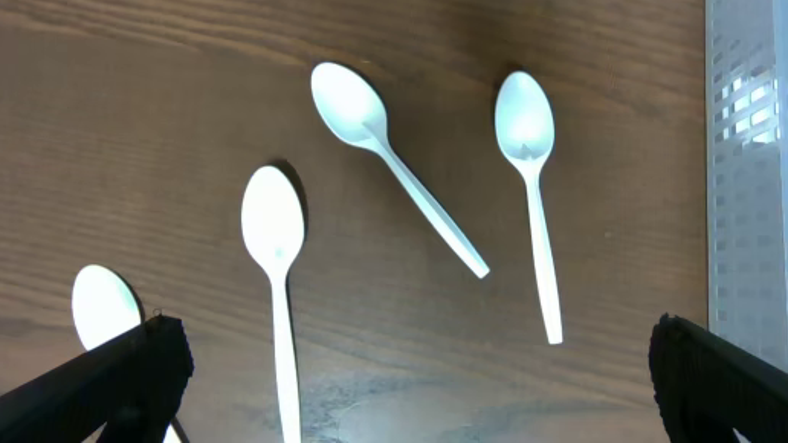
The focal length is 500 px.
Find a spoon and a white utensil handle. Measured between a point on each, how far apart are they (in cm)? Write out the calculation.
Spoon: at (350, 106), depth ~ 32.1 cm
White utensil handle: at (536, 213), depth ~ 31.4 cm
Offset across the image ~ 13.7 cm
Depth offset = 32.1 - 31.4 = 0.7 cm
Straight-line distance = sqrt(offset across the image**2 + depth offset**2) = sqrt(13.7**2 + 0.7**2) = 13.7 cm
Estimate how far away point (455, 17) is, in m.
0.346
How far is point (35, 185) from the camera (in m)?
0.322
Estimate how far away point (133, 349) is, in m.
0.079
